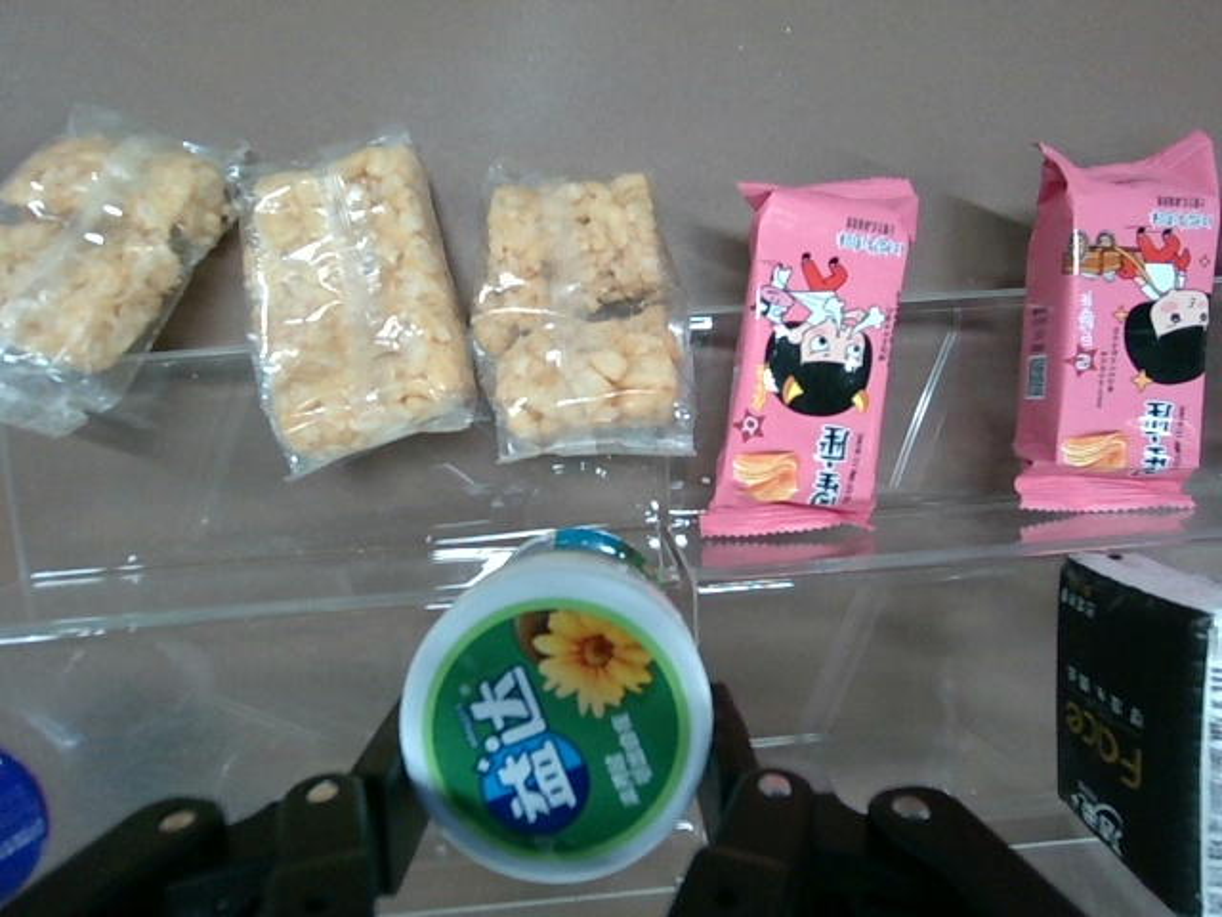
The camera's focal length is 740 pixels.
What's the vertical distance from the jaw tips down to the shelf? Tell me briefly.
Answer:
I'd estimate 0.139 m.
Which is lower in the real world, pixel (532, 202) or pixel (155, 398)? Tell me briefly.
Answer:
It's pixel (155, 398).
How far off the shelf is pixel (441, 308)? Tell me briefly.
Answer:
It's 0.041 m up.
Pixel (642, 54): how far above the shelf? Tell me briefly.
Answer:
Its height is 0.000 m.
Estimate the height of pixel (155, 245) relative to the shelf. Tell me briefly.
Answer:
Its height is 0.033 m.
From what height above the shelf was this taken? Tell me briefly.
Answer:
It's 0.291 m up.
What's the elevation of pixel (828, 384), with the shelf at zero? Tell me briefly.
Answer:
Its height is 0.066 m.
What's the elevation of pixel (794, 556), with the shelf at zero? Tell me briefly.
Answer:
It's 0.059 m up.
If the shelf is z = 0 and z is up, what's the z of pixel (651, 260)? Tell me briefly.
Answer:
Its height is 0.036 m.
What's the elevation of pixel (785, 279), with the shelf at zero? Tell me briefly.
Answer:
It's 0.066 m up.
